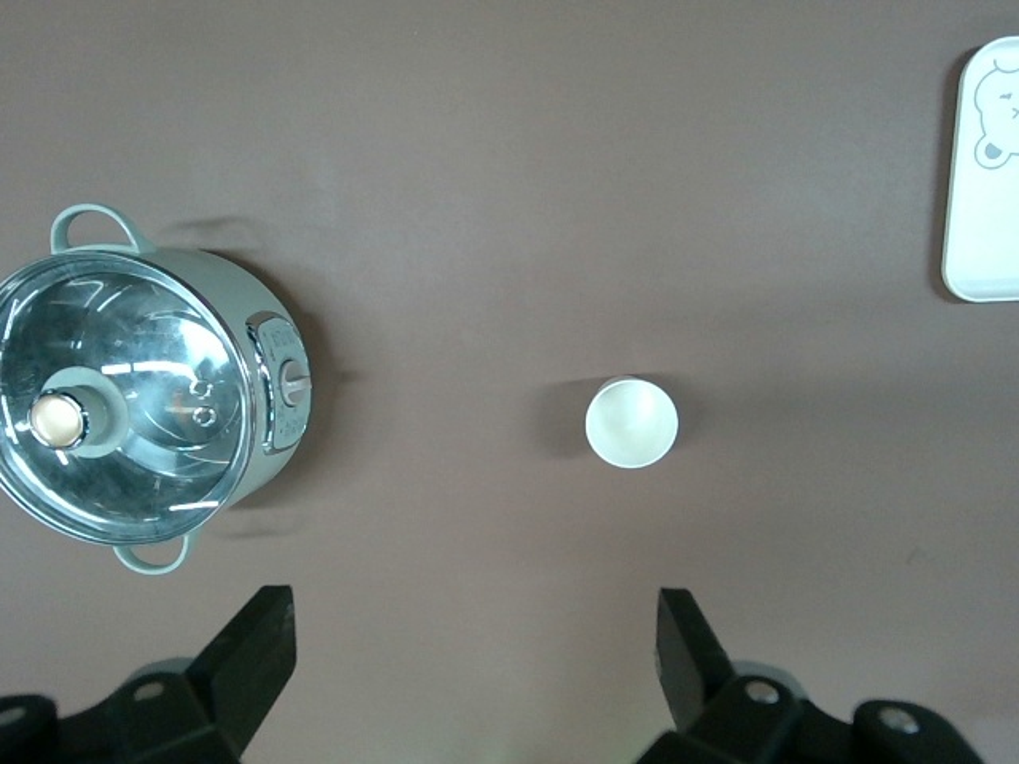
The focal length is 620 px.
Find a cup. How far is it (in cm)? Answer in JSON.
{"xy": [631, 422], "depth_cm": 54.2}
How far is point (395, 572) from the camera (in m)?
0.648
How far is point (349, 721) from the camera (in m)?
0.684
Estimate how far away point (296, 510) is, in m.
0.641
